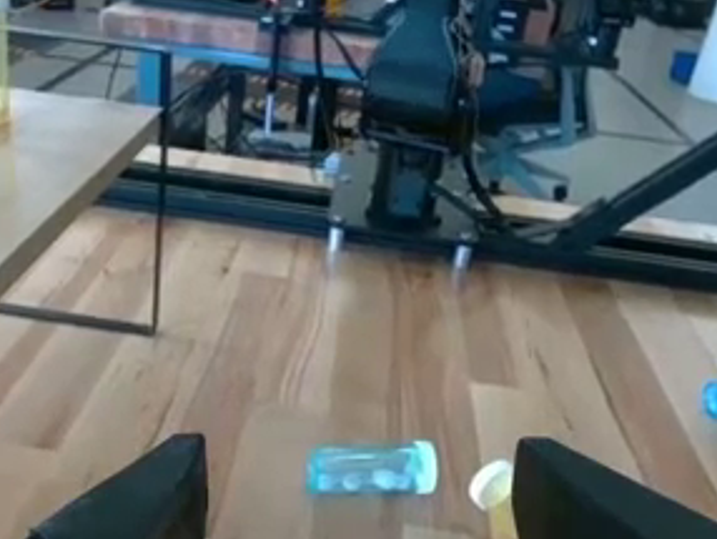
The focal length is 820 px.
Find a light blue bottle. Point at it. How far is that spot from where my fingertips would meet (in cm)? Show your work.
Where the fingertips would meet: pixel (376, 477), depth ~ 11.0 cm
Light blue bottle: pixel (364, 467), depth ~ 41.4 cm
Forward = object depth - fingertip depth = 41.4 - 11.0 = 30.4 cm
Right of the fingertips ~ 2.2 cm
Down from the fingertips ~ 4.8 cm
Total distance = sqrt(forward**2 + right**2 + down**2) = sqrt(30.4**2 + 2.2**2 + 4.8**2) = 30.9 cm
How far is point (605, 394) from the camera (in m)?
0.526
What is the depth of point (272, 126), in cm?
283.8
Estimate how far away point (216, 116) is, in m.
2.817
